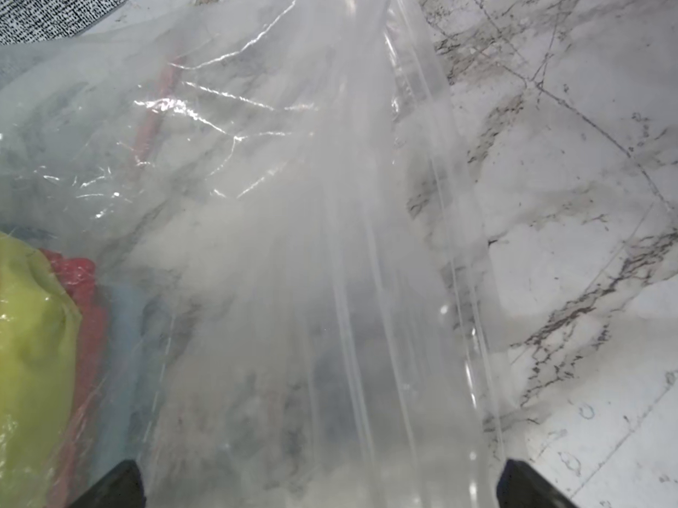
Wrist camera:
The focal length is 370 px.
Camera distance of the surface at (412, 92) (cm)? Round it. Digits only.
23

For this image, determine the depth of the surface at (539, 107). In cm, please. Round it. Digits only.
21

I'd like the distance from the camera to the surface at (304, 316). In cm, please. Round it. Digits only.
21

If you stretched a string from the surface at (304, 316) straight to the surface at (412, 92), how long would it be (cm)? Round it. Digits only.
14

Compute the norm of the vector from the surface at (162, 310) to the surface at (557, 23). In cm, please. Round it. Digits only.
28

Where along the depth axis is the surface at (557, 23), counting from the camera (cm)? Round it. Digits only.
22

